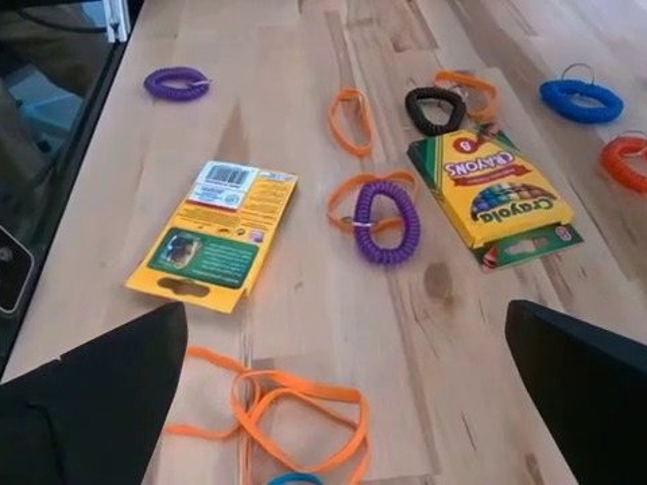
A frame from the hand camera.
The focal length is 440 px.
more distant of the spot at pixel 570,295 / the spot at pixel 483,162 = the spot at pixel 483,162
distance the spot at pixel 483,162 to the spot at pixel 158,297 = 23 centimetres
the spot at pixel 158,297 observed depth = 25 centimetres
